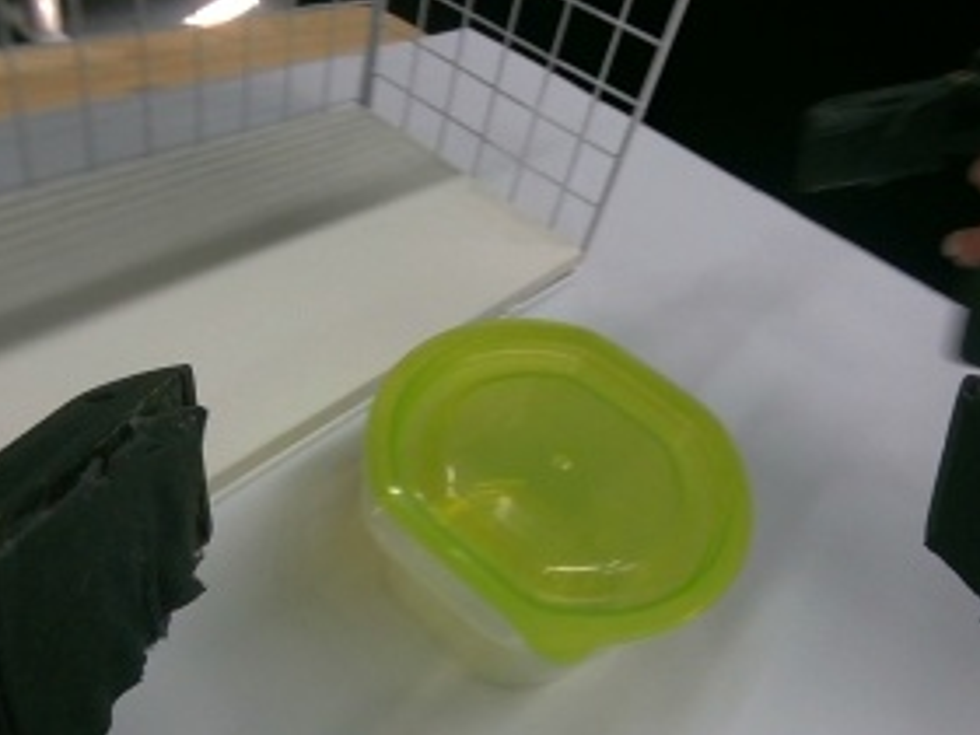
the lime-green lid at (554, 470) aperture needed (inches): 3.9
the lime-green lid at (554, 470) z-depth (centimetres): 20.9
